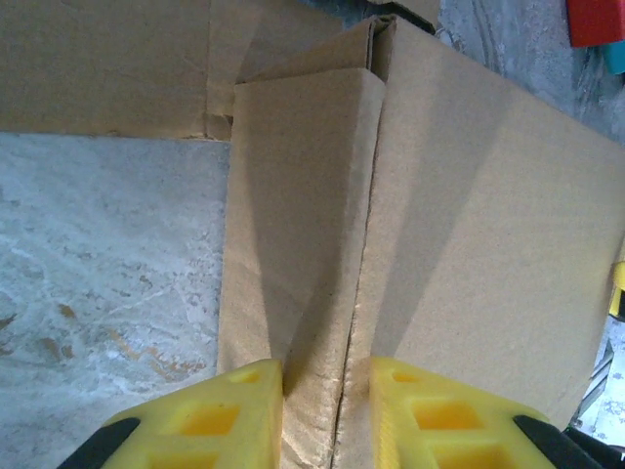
> quick check: the plain cardboard at pixel x=484, y=248 left or right of the tool tip
right
> side-to-side offset of the red block at pixel x=596, y=20 from fingertips
I need it in mm. No need to be exact. Number only. Positive means right.
176
> Determine, in the wrist camera frame, whether the TCP must shift up or down to point straight at the red block at pixel x=596, y=20.
up
> How far in the gripper's pointing direction does the plain cardboard at pixel x=484, y=248 lie beyond the fingertips? I need it in mm. No need to be exact. Number only.
37
> How far must the end effector move forward until its tips are level with the red block at pixel x=596, y=20? I need it in mm. No need to be exact. Number only.
214
> by how far is the plain cardboard at pixel x=484, y=248 above or below the gripper axis in the wrist cam image
I need it in mm. No need to be exact. Number only. Count down as positive.
-17
